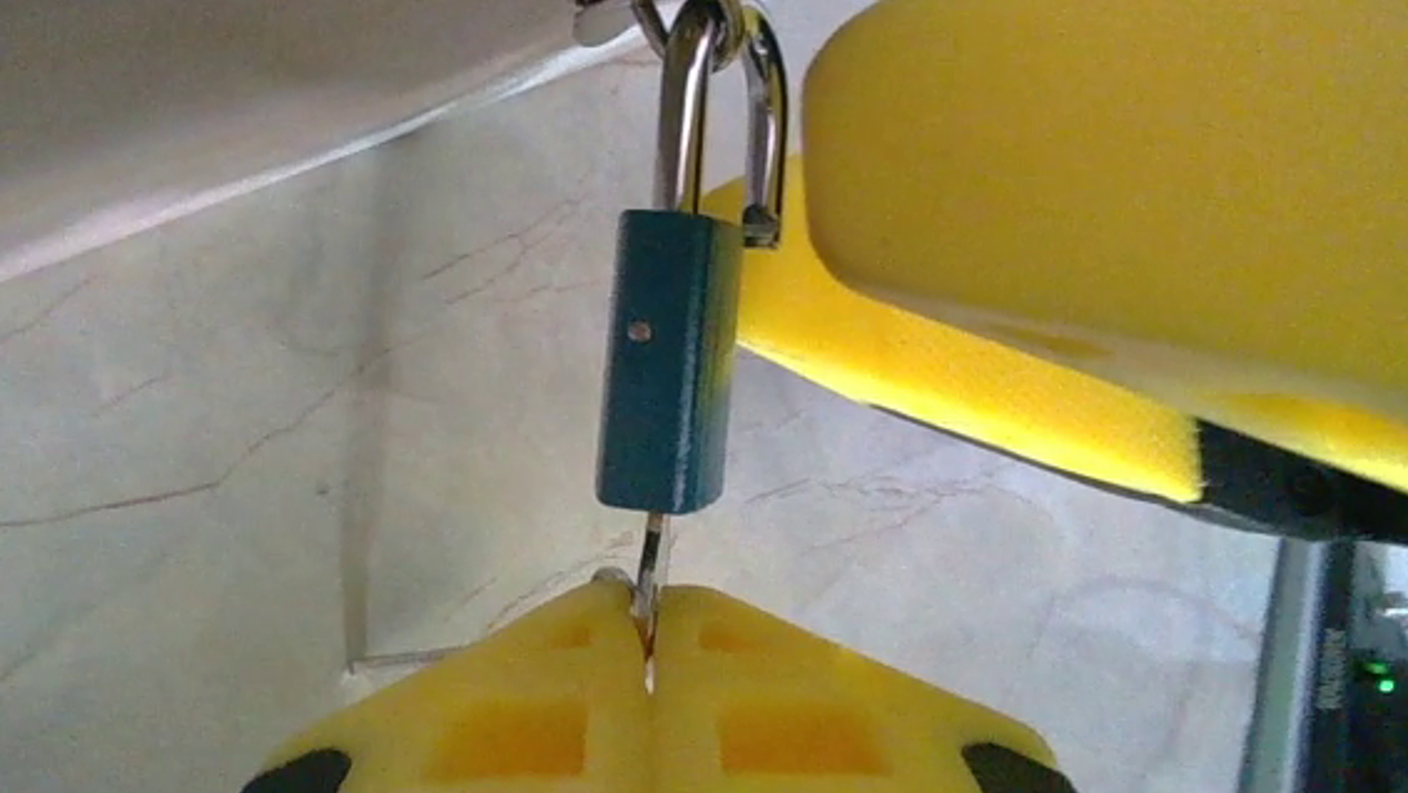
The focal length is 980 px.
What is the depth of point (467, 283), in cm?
12.8
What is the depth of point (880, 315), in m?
0.105
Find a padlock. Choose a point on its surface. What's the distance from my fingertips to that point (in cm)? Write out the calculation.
Where the fingertips would meet: pixel (652, 643), depth ≈ 9.3 cm
Padlock: pixel (676, 268), depth ≈ 7.9 cm
Forward = object depth − fingertip depth = 7.9 − 9.3 = -1.4 cm
Right of the fingertips ≈ 0.2 cm
Down from the fingertips ≈ -3.6 cm
Total distance = √(forward² + right² + down²) = √((-1.4)² + 0.2² + (-3.6)²) = 3.9 cm
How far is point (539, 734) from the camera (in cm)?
7.1
